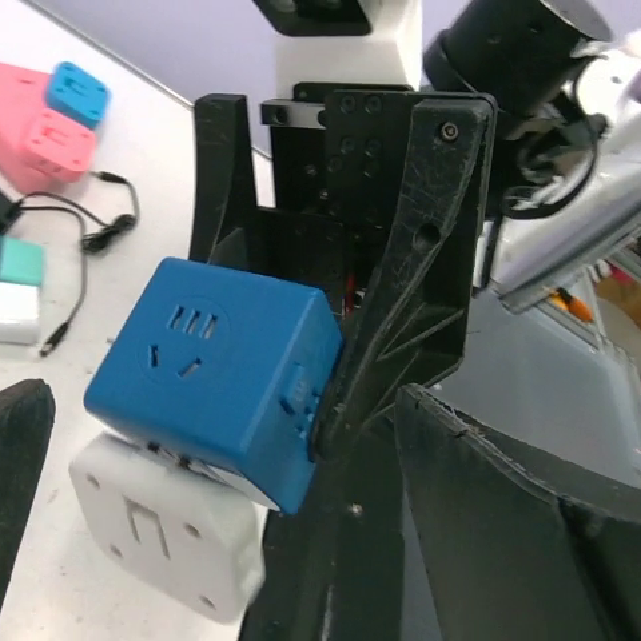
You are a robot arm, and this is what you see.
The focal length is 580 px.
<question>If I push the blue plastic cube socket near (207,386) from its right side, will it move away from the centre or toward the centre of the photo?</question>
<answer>Away from the centre</answer>
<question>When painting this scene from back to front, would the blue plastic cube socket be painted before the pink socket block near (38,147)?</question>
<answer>No</answer>
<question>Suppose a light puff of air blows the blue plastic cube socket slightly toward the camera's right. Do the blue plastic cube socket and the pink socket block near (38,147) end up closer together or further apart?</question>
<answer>Further apart</answer>
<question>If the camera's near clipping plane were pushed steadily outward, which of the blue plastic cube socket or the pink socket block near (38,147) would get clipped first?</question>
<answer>The blue plastic cube socket</answer>
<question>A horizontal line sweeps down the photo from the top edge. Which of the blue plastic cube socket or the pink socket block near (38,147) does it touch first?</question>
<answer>The pink socket block</answer>
